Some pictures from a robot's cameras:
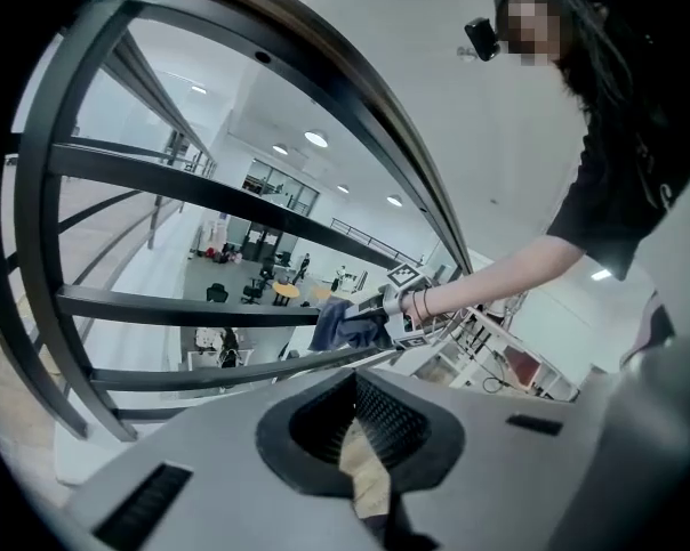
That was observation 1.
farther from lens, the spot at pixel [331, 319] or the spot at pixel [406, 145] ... the spot at pixel [331, 319]
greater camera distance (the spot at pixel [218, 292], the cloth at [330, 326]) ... the spot at pixel [218, 292]
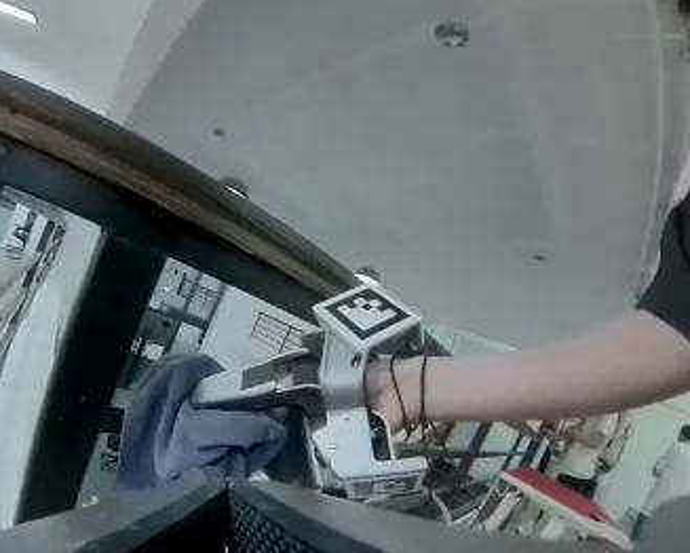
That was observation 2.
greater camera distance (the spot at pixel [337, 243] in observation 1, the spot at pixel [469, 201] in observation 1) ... the spot at pixel [469, 201] in observation 1
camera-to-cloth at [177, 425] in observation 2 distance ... 0.216 m
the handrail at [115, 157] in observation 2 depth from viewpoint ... 0.205 m
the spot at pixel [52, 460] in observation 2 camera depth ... 0.183 m
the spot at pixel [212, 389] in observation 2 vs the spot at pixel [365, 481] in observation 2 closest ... the spot at pixel [365, 481] in observation 2
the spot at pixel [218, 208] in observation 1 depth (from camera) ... 0.177 m
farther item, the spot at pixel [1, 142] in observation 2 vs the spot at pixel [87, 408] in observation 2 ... the spot at pixel [87, 408] in observation 2
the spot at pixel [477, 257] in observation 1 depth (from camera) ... 5.475 m
